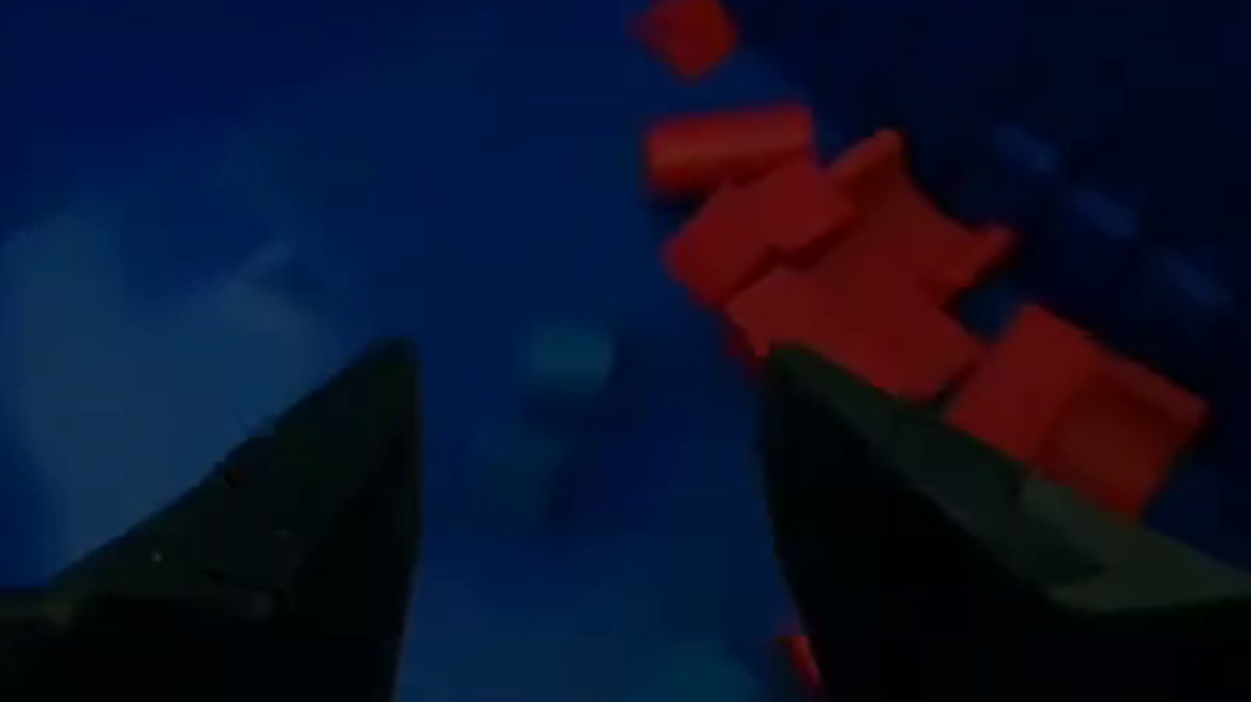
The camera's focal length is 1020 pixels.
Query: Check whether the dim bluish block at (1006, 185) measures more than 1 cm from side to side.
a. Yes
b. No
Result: a.
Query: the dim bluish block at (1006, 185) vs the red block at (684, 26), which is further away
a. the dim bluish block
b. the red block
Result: b.
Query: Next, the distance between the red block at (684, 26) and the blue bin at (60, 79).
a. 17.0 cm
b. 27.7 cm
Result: b.
